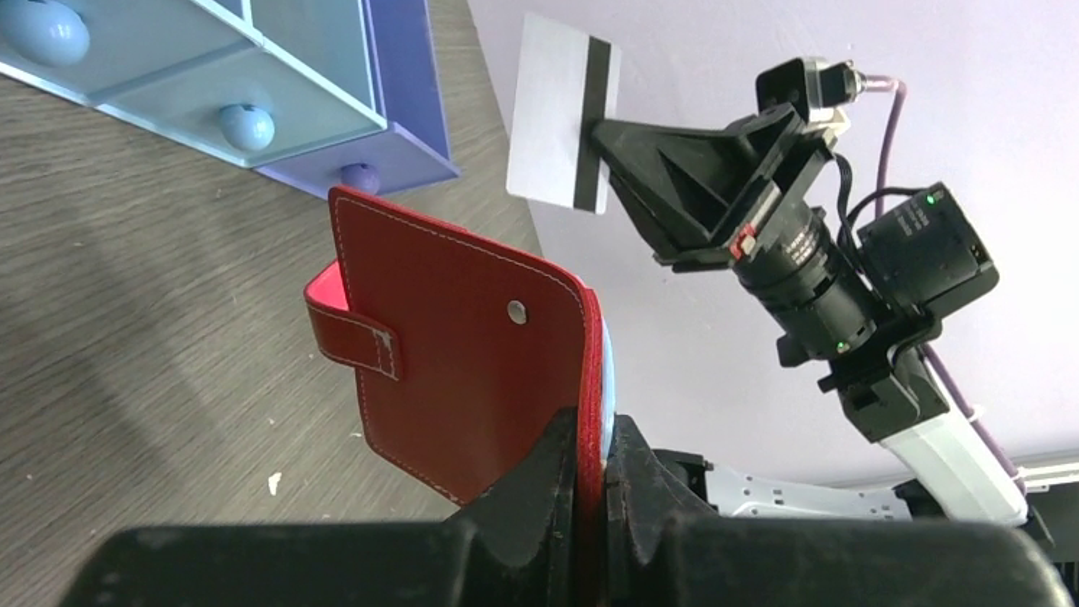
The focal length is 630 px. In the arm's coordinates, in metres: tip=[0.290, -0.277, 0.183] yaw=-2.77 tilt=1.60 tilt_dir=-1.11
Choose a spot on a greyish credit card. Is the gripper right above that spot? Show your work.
Greyish credit card: at (568, 59)
Where the gripper would land: (56, 534)
Error right in the picture ≈ -0.011 m, ignoring height (the point only appears right of the landing spot because of the viewpoint)
Error up in the picture ≈ 0.212 m
Picture right, in the arm's axes = (cos(yaw), sin(yaw)) = (cos(-2.77), sin(-2.77)) = (-0.932, -0.363)
Picture up, in the arm's axes = (-sin(yaw), cos(yaw)) = (0.363, -0.932)
Move = error right × picture right + error up × picture up = -0.011 × (-0.932, -0.363) + 0.212 × (0.363, -0.932) = (0.087, -0.194) m
Goal = tip + move = (0.290, -0.277) + (0.087, -0.194) = (0.377, -0.471) m
Length of the move = √(0.087² + (-0.194)²) = 0.213 m
Lined up (within 0.02 m)? 0.213 ≥ 0.02, so no
